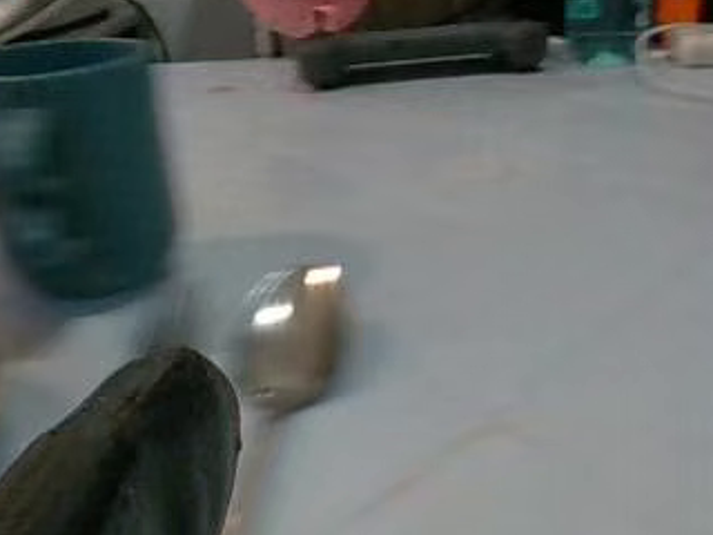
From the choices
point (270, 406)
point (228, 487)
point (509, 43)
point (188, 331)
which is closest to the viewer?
point (228, 487)

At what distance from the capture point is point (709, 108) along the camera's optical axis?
0.58 m

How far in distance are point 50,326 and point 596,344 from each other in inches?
8.07

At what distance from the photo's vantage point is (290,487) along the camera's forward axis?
255 mm

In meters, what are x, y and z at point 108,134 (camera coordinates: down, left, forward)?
(-0.047, 0.089, 0.347)

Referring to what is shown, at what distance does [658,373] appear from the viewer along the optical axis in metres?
0.29

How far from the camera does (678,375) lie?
29.0cm

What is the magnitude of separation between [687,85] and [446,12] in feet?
0.91

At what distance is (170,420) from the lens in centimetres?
8.4

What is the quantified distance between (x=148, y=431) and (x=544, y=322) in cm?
26.8

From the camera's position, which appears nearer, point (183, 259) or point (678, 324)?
point (678, 324)

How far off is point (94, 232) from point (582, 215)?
0.22m

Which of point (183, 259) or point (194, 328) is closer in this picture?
point (194, 328)

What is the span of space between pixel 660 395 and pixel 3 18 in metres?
0.80

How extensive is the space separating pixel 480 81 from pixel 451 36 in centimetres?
4.3

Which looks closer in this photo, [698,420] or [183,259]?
[698,420]

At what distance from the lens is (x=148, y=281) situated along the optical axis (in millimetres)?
385

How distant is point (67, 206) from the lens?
0.34 metres

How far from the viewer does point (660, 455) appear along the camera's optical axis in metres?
0.25

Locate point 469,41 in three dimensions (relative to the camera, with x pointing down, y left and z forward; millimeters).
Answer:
(-174, -88, 713)

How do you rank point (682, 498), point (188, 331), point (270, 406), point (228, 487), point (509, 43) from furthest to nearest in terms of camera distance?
1. point (509, 43)
2. point (188, 331)
3. point (270, 406)
4. point (682, 498)
5. point (228, 487)

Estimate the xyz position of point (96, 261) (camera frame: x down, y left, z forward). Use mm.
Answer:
(-1, 98, 359)

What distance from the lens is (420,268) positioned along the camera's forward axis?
1.271 ft
